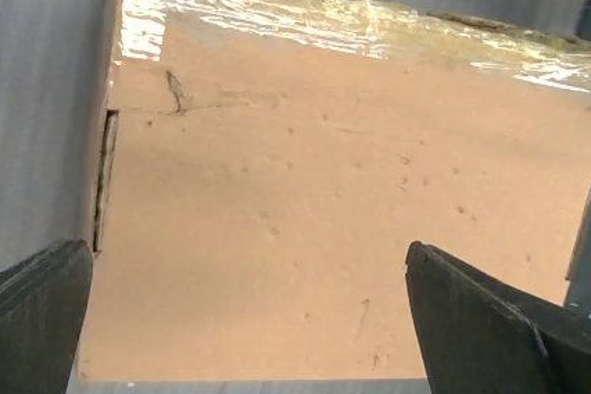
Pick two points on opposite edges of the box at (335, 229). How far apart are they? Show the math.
True size ~ 18.0 cm
Opposite edges: (308, 379), (378, 1)
Apparent size = sqrt((378 - 308)**2 + (379 - 1)**2) = 384 px
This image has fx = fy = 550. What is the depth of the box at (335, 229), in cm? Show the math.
Distance = focal length * true size / apparent size = 550 * 18.0 / 384 = 25.8 cm
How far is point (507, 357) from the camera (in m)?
0.091
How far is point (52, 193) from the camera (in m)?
0.274
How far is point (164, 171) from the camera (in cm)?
22.5
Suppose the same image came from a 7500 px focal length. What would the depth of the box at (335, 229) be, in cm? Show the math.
Distance = focal length * true size / apparent size = 7500 * 18.0 / 384 = 351.6 cm
